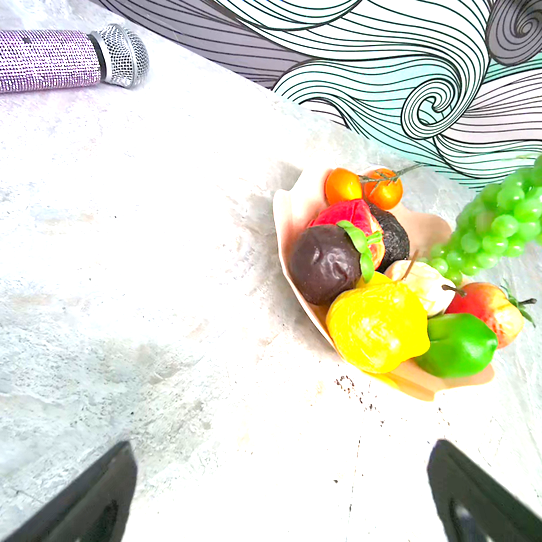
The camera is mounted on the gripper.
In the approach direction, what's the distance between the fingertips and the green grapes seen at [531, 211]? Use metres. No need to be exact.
0.16
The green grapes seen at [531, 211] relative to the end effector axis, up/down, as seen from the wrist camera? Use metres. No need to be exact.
up by 0.03
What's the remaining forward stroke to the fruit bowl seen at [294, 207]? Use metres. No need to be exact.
0.23
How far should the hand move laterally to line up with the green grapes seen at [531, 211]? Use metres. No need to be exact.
right by 0.19
